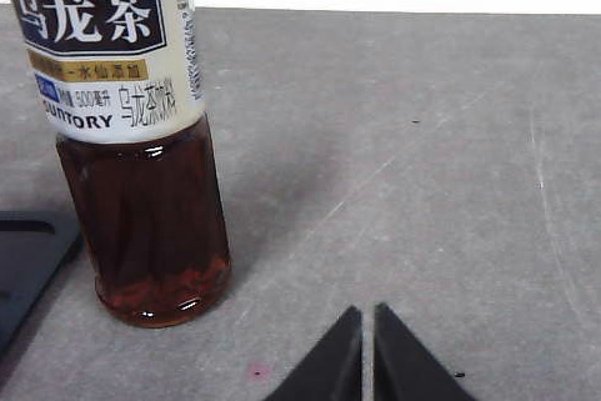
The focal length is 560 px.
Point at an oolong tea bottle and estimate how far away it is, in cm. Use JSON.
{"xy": [131, 130], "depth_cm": 21.0}
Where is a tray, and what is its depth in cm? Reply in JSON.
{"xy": [5, 267], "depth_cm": 29.1}
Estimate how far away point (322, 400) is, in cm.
8.2
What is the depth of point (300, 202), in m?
0.352
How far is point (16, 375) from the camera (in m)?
0.242
